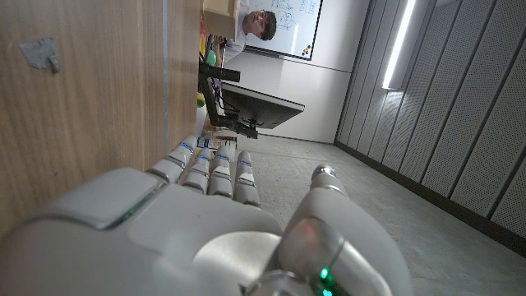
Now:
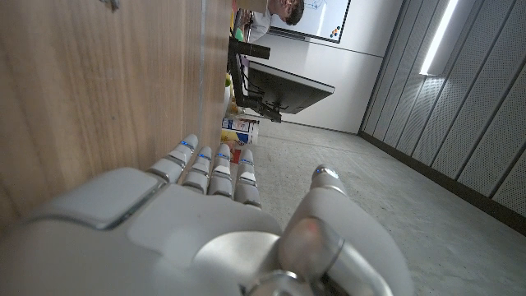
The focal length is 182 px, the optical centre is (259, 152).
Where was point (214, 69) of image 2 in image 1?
[182, 97]
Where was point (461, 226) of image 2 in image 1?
[426, 227]
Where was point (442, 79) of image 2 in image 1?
[401, 92]
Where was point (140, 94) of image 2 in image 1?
[90, 142]
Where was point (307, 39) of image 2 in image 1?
[281, 57]
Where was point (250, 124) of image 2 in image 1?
[226, 142]
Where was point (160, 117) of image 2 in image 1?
[116, 158]
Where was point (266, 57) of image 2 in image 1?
[237, 80]
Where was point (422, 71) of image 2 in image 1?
[384, 86]
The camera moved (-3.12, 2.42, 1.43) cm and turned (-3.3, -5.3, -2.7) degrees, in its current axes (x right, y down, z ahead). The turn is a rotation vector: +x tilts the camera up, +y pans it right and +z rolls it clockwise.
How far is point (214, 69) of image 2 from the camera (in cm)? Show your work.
In image 1: (182, 97)
Lens distortion: small, but non-square pixels can throw off triangulation
Depth by eye ≈ 42.0 cm
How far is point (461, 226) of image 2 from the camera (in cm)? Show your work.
In image 1: (426, 227)
Lens distortion: small, but non-square pixels can throw off triangulation
Depth by eye ≈ 90.2 cm
